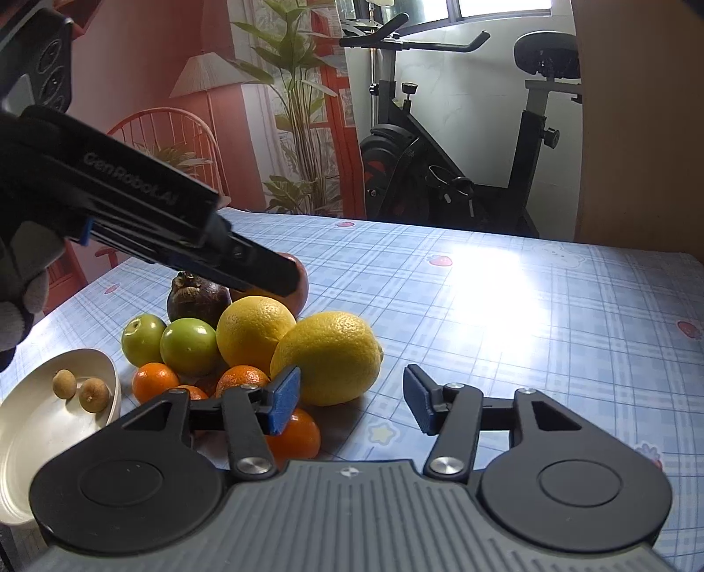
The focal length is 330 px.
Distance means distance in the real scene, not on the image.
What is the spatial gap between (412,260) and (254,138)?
81.5 centimetres

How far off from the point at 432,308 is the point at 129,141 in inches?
36.57

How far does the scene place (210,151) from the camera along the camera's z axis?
86.4 centimetres

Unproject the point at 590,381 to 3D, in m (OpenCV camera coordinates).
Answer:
(0.159, 0.059, 0.167)

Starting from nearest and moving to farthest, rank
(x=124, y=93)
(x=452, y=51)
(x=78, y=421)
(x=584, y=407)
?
(x=584, y=407), (x=78, y=421), (x=124, y=93), (x=452, y=51)

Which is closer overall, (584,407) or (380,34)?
(584,407)

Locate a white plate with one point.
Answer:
[27, 440]

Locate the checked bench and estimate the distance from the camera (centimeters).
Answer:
[528, 308], 24.2 centimeters

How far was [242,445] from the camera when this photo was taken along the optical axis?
64mm

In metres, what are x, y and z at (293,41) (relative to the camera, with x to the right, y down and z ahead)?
(-0.177, -0.813, 0.834)

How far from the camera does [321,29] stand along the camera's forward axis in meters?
0.851

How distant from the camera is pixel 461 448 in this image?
6.3 cm

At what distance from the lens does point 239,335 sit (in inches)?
7.85

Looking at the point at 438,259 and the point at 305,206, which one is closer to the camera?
the point at 438,259

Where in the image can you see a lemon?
(328,356)

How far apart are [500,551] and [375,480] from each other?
0.027m

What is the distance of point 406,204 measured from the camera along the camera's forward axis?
3.903 feet

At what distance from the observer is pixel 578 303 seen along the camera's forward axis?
23.4 cm

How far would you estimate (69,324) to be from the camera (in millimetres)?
339

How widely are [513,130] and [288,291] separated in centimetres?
118.2
